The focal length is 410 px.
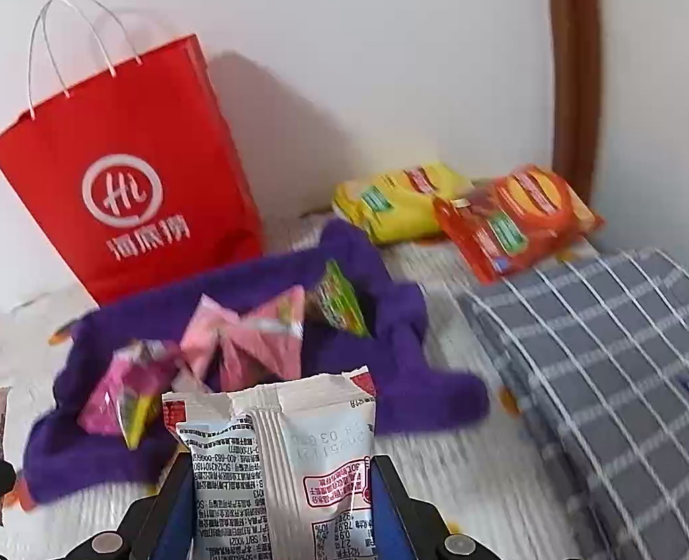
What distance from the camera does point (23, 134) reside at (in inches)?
11.55

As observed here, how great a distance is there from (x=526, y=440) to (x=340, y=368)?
16.3cm

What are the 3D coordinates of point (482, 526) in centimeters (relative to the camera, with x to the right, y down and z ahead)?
(9.6, 15.2, 22.3)

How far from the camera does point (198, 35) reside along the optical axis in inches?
15.75

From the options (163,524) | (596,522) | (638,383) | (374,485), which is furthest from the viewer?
(638,383)

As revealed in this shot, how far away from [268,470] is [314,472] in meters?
0.014

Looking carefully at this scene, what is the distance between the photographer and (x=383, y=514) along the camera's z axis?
8.8 cm

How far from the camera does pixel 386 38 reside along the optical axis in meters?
0.453

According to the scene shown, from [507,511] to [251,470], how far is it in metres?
0.209

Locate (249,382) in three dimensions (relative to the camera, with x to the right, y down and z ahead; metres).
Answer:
(-0.076, 0.082, 0.316)

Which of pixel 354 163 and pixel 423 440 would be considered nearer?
pixel 423 440

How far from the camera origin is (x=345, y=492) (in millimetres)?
108

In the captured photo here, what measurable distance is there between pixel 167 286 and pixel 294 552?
15.01 inches

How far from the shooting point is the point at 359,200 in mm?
472

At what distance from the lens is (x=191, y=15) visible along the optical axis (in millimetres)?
382

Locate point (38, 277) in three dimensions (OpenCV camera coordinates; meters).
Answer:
(-0.474, -0.027, 0.523)

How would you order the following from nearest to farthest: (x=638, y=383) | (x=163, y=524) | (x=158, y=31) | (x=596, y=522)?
(x=163, y=524)
(x=596, y=522)
(x=638, y=383)
(x=158, y=31)

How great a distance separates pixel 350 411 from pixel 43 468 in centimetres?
30.4

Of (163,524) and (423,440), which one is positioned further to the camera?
(423,440)

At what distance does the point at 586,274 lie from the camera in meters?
0.358

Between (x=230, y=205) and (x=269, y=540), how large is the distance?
0.374 meters

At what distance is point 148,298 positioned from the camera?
1.373ft

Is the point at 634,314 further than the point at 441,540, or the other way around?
the point at 634,314
